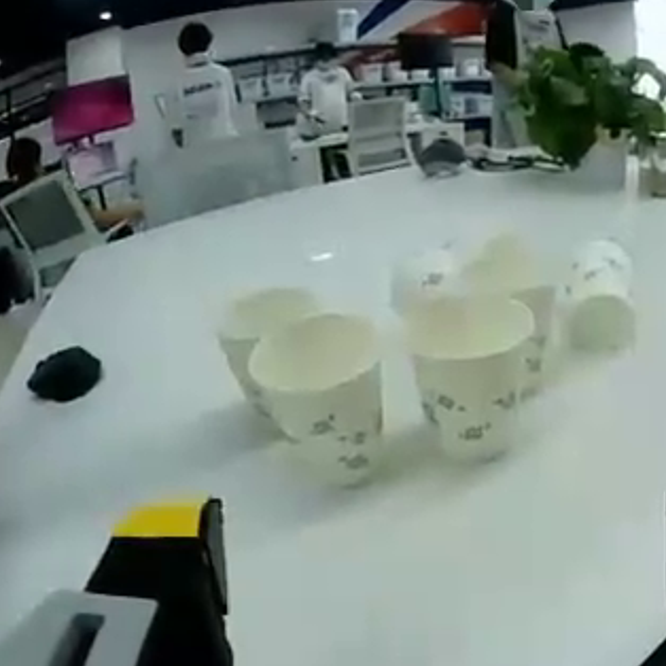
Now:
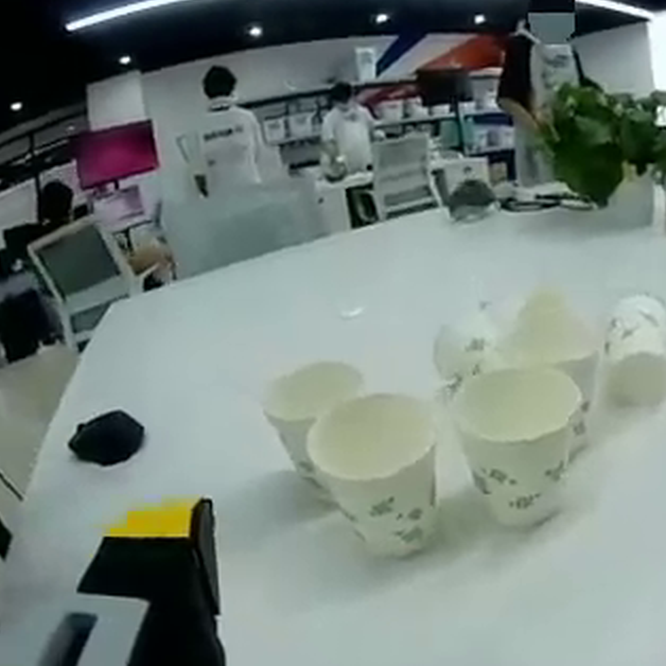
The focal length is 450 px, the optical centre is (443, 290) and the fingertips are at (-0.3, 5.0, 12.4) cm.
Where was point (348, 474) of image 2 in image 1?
[286, 386]
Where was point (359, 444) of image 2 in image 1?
[301, 361]
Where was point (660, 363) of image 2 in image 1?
[622, 309]
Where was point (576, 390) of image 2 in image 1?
[529, 316]
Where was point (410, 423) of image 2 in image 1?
[356, 341]
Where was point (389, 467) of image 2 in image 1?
[329, 381]
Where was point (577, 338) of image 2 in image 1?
[536, 272]
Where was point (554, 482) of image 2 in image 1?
[505, 412]
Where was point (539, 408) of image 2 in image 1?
[489, 329]
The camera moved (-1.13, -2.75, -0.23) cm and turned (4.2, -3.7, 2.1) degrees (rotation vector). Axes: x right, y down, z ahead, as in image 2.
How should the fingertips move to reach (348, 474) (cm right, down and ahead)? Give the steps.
In image 1: (286, 386)
Lens distortion: too large to triangulate
Estimated depth ≈ 20.7 cm
Right of the camera ≈ -4.7 cm
Down from the camera ≈ 9.1 cm
Offset = (right, down, depth) - fingertips = (-4.7, 9.1, 20.7) - (-0.3, 5.0, 12.4) = (-4.4, 4.1, 8.3) cm
Between the fingers? no
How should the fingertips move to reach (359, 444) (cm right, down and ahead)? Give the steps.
In image 1: (301, 361)
Lens distortion: too large to triangulate
Estimated depth ≈ 23.7 cm
Right of the camera ≈ -4.7 cm
Down from the camera ≈ 8.6 cm
Offset = (right, down, depth) - fingertips = (-4.7, 8.6, 23.7) - (-0.3, 5.0, 12.4) = (-4.4, 3.6, 11.3) cm
Between the fingers? no
